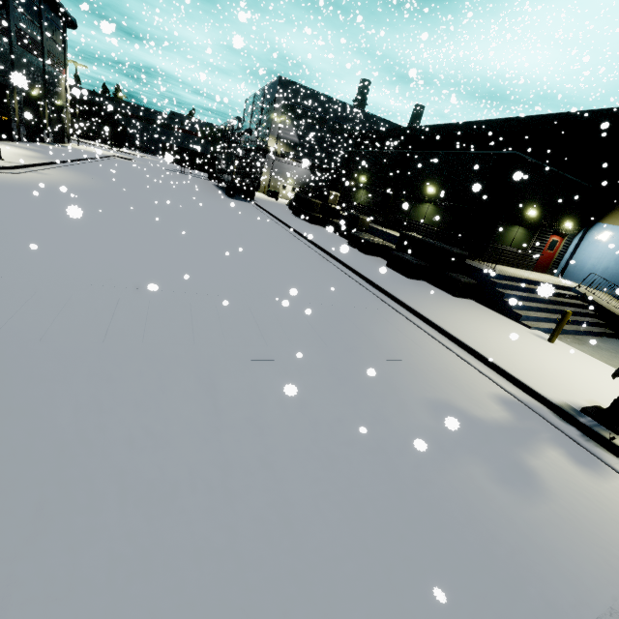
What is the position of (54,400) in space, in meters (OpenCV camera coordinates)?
(-3.14, 1.13, 3.81)

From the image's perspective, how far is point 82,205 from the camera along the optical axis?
13.4m

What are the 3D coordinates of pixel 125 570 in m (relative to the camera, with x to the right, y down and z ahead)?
(-1.49, 2.10, 2.50)

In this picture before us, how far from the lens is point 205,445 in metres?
3.76

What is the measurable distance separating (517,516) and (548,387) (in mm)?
4435

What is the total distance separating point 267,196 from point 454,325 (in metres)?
37.8

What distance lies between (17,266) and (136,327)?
3.66m

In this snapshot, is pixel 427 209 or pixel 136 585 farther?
pixel 427 209

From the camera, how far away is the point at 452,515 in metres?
3.70

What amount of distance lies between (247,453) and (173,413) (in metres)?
1.14

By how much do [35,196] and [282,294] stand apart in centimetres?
1190

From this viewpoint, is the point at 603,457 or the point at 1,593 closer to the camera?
the point at 1,593

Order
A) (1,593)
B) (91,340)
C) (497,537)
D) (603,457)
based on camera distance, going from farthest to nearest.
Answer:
(603,457)
(91,340)
(497,537)
(1,593)

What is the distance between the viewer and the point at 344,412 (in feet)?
16.3

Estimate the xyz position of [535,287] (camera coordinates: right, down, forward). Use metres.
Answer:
(10.27, -0.99, 14.08)

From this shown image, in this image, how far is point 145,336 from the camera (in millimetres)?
5559

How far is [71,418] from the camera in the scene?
3.64 metres

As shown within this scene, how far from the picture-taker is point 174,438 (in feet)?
12.2

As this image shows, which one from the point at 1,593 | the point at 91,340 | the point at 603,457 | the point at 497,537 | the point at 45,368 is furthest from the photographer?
the point at 603,457

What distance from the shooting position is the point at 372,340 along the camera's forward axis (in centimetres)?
779

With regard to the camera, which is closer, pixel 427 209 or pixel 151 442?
pixel 151 442

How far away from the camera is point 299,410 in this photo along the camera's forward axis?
15.5 feet

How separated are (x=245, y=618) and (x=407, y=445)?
2977 millimetres
